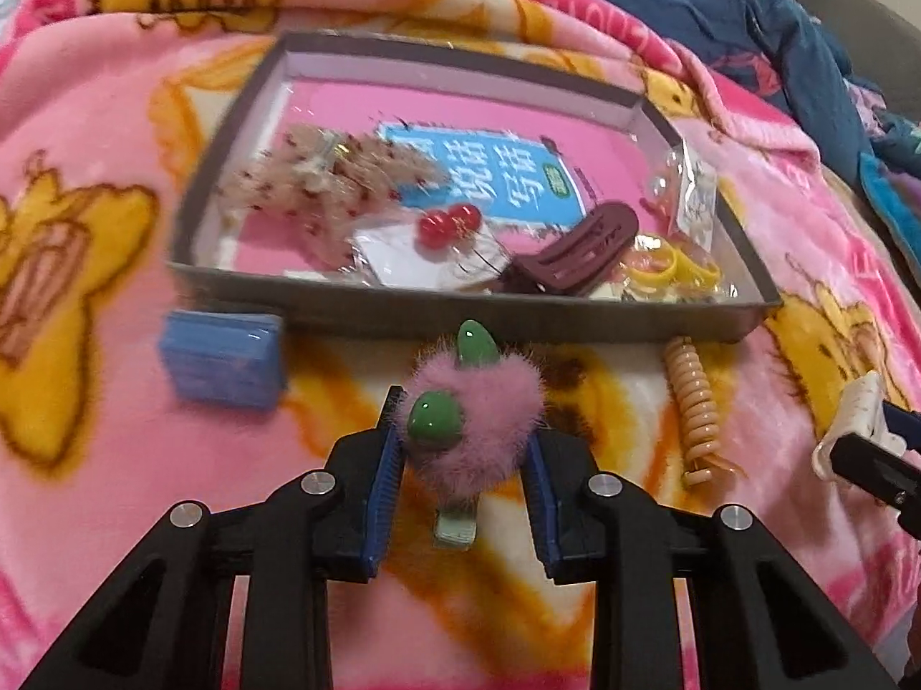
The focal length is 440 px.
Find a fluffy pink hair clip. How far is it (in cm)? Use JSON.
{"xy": [469, 409], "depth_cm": 9.5}
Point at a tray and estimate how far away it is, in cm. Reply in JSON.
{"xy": [330, 80], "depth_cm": 29.2}
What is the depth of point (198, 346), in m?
0.124
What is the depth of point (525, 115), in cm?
32.2
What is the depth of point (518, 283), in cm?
18.6
